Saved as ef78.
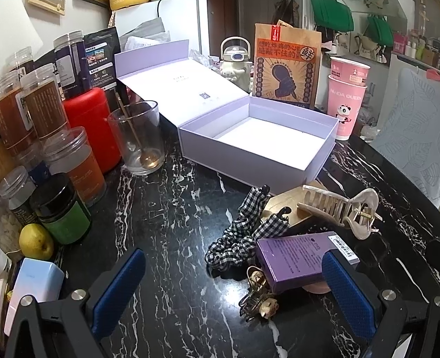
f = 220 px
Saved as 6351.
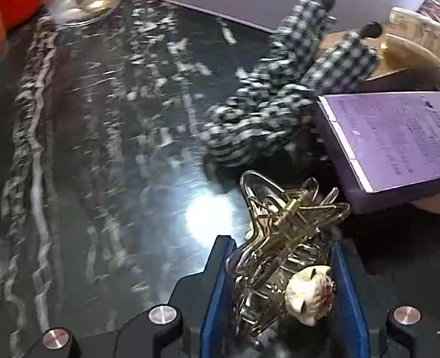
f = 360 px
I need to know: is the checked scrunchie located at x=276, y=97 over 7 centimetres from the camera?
Yes

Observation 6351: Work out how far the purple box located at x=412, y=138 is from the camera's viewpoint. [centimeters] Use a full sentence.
The purple box located at x=412, y=138 lies at roughly 12.9 centimetres from the camera.

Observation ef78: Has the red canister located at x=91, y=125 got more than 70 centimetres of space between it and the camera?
No

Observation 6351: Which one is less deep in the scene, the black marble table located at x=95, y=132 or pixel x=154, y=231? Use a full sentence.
The black marble table located at x=95, y=132 and pixel x=154, y=231 differ in depth, and the closer of them is pixel x=154, y=231.

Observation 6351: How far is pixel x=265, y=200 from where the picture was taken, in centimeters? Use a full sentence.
The camera sees pixel x=265, y=200 at a depth of 12.7 centimetres.

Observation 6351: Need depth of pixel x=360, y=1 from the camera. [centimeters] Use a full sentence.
Looking through the camera, pixel x=360, y=1 is about 20.4 centimetres away.

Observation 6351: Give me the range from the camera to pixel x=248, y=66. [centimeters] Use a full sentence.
The distance between the camera and pixel x=248, y=66 comes out to 23.6 centimetres.

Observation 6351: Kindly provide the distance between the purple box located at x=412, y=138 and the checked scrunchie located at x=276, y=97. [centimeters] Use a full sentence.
The estimated distance from the checked scrunchie located at x=276, y=97 to the purple box located at x=412, y=138 is 6.3 centimetres.

